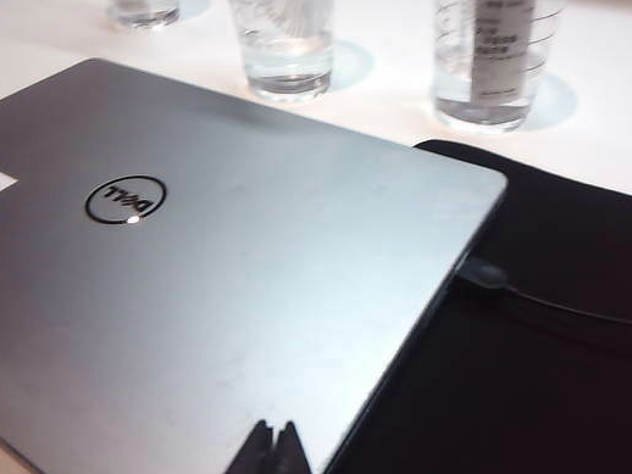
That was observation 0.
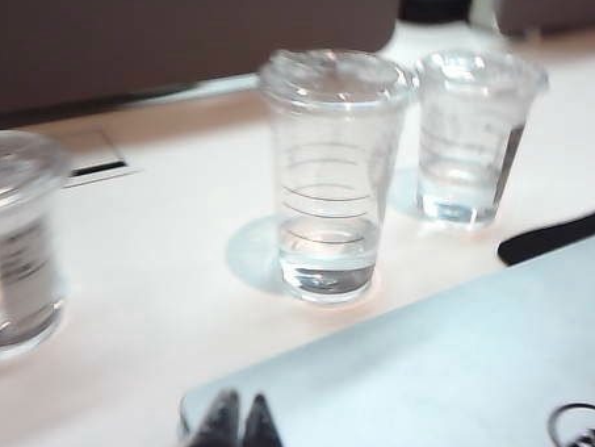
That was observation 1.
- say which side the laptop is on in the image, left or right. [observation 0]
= left
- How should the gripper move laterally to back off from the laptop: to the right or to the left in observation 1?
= left
